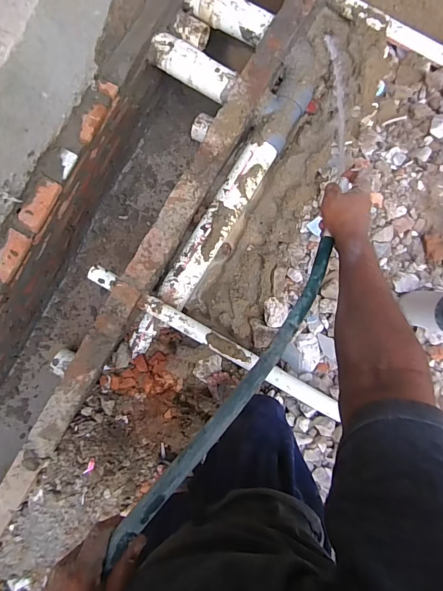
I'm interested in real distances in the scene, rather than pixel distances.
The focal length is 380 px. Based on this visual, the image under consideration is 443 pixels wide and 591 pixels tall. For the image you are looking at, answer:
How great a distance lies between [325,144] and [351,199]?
3.026 feet

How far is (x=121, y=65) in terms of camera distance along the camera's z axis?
4.340 feet

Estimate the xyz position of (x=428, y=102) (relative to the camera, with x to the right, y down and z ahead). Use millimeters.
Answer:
(739, -688, 1356)

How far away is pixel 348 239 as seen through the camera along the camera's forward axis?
0.504 m

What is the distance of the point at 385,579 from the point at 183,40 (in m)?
1.611

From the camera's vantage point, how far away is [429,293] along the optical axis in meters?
1.228

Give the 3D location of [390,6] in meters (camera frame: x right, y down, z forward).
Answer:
(0.629, -1.075, 1.418)

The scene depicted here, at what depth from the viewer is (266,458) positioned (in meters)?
0.655

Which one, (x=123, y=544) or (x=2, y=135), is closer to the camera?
(x=123, y=544)

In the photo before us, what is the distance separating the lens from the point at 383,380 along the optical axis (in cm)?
37.1

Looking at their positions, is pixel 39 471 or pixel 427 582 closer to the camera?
pixel 427 582

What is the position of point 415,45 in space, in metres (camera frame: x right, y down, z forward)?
(0.698, -0.900, 1.371)

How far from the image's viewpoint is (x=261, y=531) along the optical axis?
0.430 m

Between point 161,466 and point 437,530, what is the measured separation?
1220 millimetres

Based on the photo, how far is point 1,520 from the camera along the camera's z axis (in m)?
1.329

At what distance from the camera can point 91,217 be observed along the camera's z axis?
1716 mm

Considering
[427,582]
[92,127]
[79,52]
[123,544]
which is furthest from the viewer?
[92,127]

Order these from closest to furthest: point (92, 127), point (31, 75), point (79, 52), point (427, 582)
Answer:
point (427, 582) → point (31, 75) → point (79, 52) → point (92, 127)

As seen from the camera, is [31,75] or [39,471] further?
[39,471]

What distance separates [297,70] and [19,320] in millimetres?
1457

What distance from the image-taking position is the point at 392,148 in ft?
4.297

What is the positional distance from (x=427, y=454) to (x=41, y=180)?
1396 mm

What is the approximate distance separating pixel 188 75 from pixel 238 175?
1.353ft
